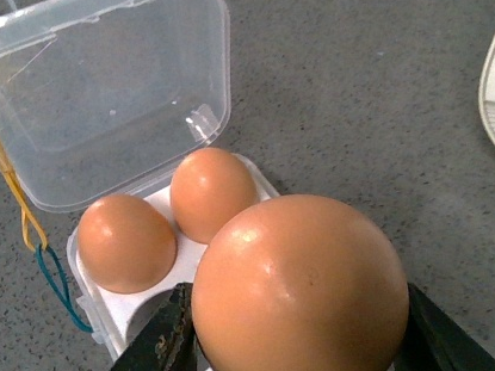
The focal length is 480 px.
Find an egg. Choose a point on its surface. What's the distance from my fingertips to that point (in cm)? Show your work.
Where the fingertips would meet: at (282, 299), depth ~ 10.0 cm
Egg: at (301, 291), depth ~ 8.1 cm
Forward = object depth - fingertip depth = 8.1 - 10.0 = -1.9 cm
Right of the fingertips ~ 0.2 cm
Down from the fingertips ~ -0.6 cm
Distance = sqrt(forward**2 + right**2 + down**2) = sqrt((-1.9)**2 + 0.2**2 + (-0.6)**2) = 2.0 cm
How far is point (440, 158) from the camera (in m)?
0.289
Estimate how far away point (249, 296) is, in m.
0.083
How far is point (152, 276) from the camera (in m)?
0.209
